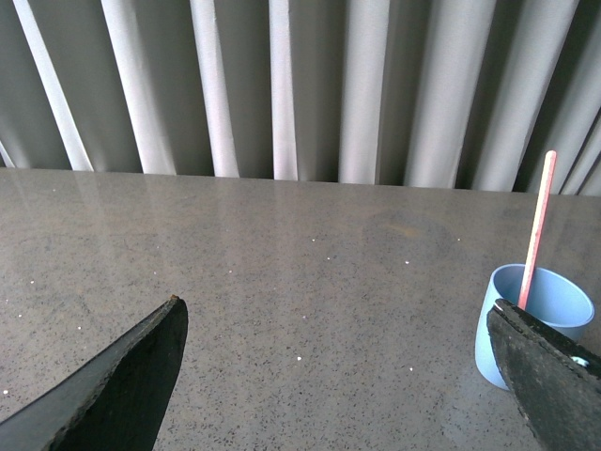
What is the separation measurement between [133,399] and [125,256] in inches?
19.93

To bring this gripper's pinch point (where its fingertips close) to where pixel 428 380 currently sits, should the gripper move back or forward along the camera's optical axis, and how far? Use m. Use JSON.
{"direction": "forward", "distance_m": 0.261}

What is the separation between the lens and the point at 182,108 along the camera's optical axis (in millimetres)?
708

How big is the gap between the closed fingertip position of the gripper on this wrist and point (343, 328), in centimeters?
33.1

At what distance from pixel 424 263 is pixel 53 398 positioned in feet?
1.657

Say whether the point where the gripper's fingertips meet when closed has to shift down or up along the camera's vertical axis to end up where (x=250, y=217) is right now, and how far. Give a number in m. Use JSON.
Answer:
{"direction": "up", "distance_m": 0.044}

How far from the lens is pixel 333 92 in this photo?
2.203 ft

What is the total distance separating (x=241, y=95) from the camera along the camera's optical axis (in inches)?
26.24

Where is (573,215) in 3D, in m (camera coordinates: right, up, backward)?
(0.473, 0.026, -0.642)

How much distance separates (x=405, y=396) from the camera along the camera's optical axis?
34.7 cm

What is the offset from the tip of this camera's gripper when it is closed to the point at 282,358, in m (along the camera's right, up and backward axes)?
(-0.027, -0.109, -0.281)

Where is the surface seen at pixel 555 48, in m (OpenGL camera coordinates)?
(0.381, 0.272, -0.554)

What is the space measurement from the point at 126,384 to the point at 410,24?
26.28 inches

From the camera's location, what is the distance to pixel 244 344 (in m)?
0.398

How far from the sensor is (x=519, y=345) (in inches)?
3.43

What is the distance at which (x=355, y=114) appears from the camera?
66.9cm

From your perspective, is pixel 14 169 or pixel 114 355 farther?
pixel 14 169

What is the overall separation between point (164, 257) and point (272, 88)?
0.339 meters

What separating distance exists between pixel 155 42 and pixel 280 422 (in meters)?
0.608

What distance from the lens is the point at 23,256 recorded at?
53.1cm

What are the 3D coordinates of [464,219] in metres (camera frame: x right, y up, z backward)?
(0.276, 0.019, -0.627)

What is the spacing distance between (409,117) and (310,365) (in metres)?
0.504

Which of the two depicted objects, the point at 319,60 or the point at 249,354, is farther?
the point at 319,60

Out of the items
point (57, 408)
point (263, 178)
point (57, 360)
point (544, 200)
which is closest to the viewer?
point (57, 408)

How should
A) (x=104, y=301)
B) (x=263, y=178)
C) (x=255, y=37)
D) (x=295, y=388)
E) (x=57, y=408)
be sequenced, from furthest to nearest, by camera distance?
(x=263, y=178) → (x=255, y=37) → (x=104, y=301) → (x=295, y=388) → (x=57, y=408)

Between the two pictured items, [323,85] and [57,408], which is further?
[323,85]

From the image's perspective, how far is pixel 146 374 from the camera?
78 millimetres
